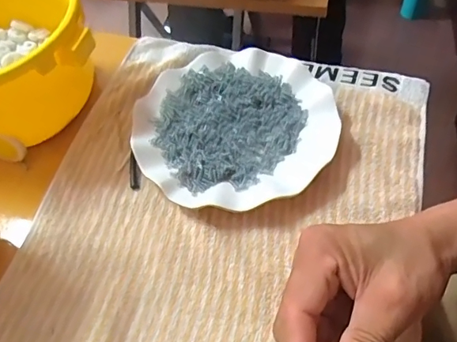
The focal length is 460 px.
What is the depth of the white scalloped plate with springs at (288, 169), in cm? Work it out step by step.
Edges: (131, 129), (341, 129)
Real size ≈ 19.4 cm
Apparent size = 341 − 131 = 210 px
Depth = focal length × real size ÷ apparent size = 460 × 19.4 ÷ 210 = 42.5 cm
